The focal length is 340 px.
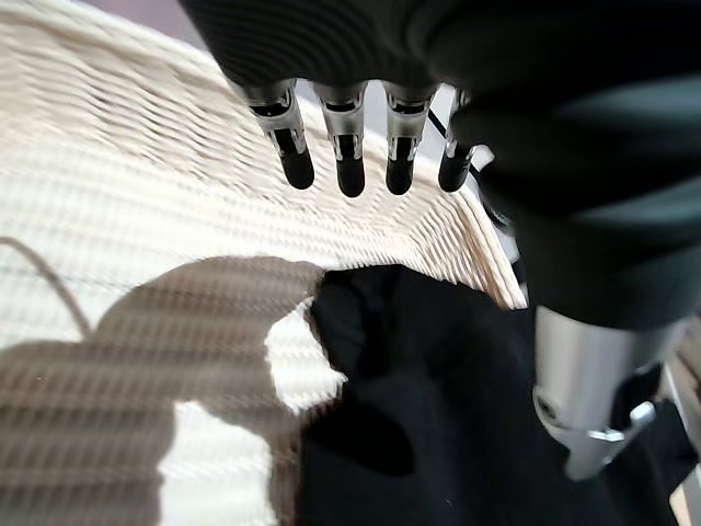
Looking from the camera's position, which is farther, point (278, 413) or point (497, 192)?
point (278, 413)

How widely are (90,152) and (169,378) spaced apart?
159mm

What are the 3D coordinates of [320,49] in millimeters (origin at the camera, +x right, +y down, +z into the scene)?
(-8, -48, 70)

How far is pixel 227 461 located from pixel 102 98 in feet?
0.749

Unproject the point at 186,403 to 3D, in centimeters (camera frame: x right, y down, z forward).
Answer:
(-9.6, 6.8, 19.2)

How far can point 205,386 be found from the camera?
200 mm

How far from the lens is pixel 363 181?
174 millimetres

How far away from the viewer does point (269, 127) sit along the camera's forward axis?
0.126 m

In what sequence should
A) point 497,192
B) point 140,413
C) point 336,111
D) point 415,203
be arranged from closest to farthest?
point 497,192 → point 336,111 → point 140,413 → point 415,203

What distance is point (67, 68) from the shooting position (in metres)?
0.195

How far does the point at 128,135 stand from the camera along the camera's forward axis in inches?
8.92

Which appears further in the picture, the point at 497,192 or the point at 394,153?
the point at 394,153

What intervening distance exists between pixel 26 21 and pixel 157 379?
20.3 cm

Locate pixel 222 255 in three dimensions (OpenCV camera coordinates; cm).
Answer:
(-9.3, -1.8, 23.6)

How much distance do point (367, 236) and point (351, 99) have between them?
0.203 metres

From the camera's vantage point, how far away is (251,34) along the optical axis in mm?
69

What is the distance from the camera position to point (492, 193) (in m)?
0.064

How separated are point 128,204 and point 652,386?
0.269 m

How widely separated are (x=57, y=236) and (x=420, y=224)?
0.268 metres

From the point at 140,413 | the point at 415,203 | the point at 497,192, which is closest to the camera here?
the point at 497,192

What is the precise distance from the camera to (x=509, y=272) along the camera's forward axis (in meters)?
0.283

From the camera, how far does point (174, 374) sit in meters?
0.196

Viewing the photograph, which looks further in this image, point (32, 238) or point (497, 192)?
point (32, 238)
